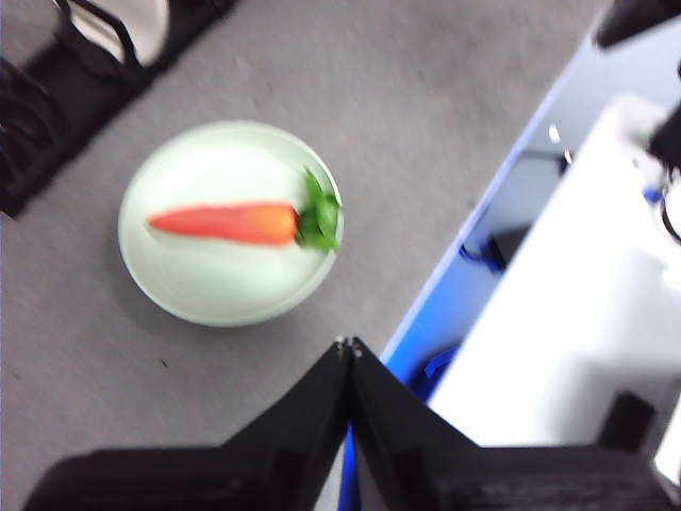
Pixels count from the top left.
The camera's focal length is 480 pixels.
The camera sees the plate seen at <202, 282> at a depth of 0.444 metres.
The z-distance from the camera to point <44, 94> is 0.489 metres.
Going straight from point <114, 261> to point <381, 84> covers 0.329 metres.
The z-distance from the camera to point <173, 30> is 0.531 metres.
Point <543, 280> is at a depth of 0.438 metres.
